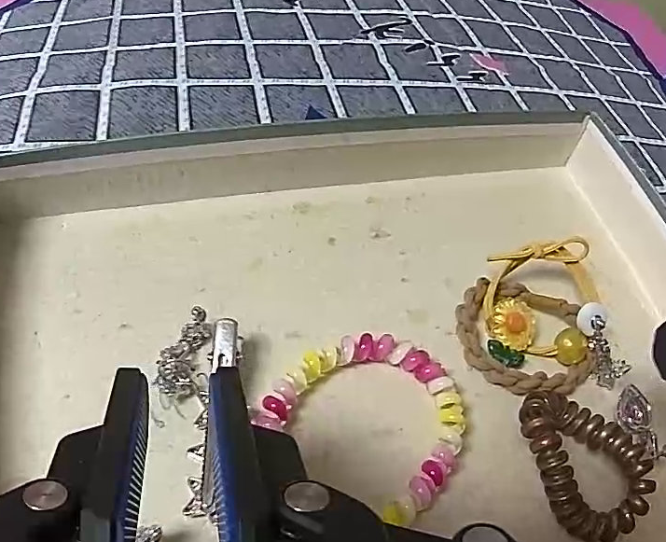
<question>How far does the camera sit from the surface at (248, 435)? (Unit: millimeters) No need to be exact. Say it as you would aloud.</question>
<answer>ninety-six millimetres</answer>
<question>Can you tell me whether the surface at (174, 6) or the surface at (582, 146) is closer to the camera?</question>
<answer>the surface at (582, 146)</answer>
<question>Is the surface at (448, 336) farther from the camera than the surface at (197, 67), or is it the other way around?</question>
<answer>the surface at (197, 67)</answer>
